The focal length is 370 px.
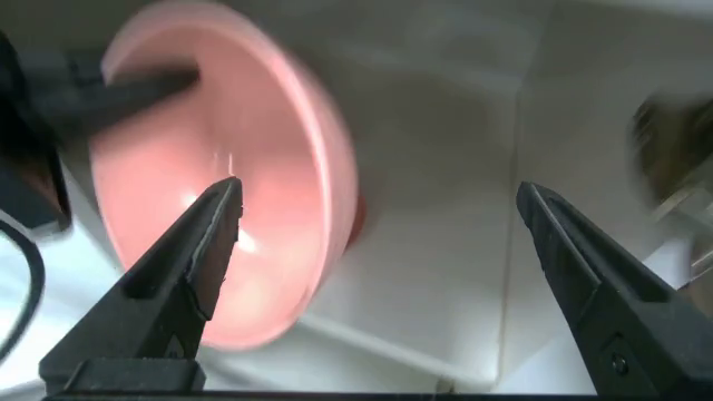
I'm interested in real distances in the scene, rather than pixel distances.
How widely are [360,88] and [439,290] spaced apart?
38.9cm

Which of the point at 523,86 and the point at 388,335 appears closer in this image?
the point at 388,335

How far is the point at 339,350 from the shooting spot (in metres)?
0.323

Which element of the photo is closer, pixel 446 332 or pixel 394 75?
pixel 446 332

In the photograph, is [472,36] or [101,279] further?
[472,36]

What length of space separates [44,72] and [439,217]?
364 mm

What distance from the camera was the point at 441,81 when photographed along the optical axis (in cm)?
64.4

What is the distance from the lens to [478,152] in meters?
0.515

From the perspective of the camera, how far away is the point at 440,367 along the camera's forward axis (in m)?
0.306

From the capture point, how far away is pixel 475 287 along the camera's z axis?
36.0 centimetres

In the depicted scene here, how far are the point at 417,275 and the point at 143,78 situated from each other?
28.8 cm

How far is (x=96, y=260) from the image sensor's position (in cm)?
34.5

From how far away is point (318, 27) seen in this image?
0.644 metres

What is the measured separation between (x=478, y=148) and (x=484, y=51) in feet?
0.589

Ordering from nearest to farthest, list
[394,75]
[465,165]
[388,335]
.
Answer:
[388,335]
[465,165]
[394,75]

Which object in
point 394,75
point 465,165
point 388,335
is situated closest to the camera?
point 388,335

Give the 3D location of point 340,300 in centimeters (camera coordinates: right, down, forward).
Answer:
(-1.5, 9.6, 34.9)

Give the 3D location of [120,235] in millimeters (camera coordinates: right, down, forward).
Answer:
(-144, 22, 221)

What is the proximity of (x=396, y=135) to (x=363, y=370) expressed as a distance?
0.331m

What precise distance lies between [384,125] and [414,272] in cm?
26.0

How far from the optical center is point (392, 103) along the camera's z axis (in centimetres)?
59.4

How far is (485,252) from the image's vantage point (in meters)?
0.393

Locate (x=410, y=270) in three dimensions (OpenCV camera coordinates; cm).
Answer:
(5.6, 7.2, 37.4)
